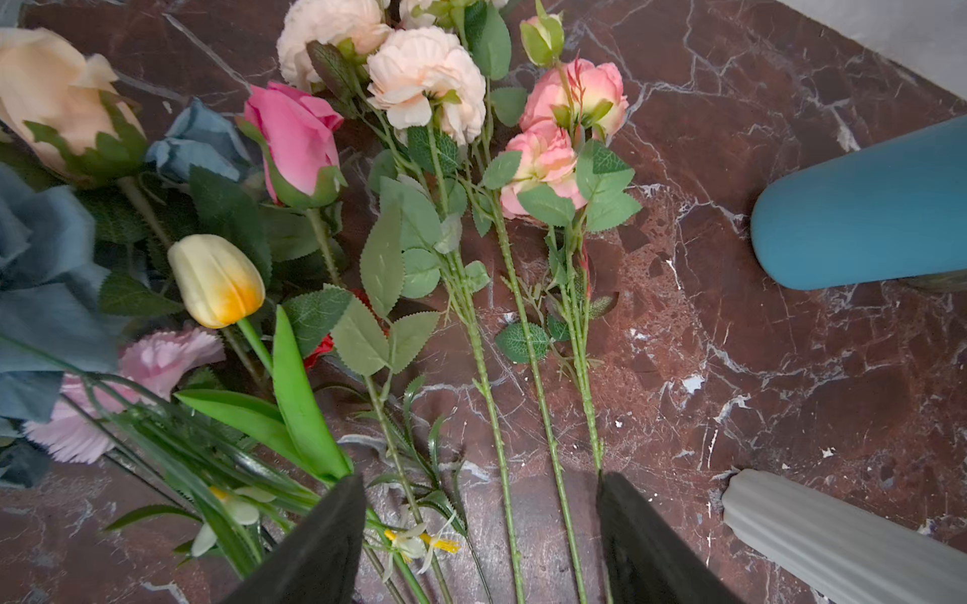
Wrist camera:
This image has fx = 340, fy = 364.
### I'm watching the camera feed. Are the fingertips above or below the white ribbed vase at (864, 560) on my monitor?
above

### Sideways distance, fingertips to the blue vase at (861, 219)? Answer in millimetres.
right: 265 millimetres

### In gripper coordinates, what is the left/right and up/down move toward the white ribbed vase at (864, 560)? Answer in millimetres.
right: 233 millimetres; down: 136 millimetres

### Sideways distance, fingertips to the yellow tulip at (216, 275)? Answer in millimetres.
left: 128 millimetres

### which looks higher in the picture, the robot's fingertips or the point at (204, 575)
the robot's fingertips

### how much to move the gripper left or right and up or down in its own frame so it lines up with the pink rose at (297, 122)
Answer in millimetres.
left: 92 millimetres; up: 86 millimetres

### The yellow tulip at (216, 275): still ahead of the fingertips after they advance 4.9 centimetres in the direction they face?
yep

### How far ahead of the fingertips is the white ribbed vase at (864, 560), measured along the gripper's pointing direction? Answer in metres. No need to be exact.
0.05 metres

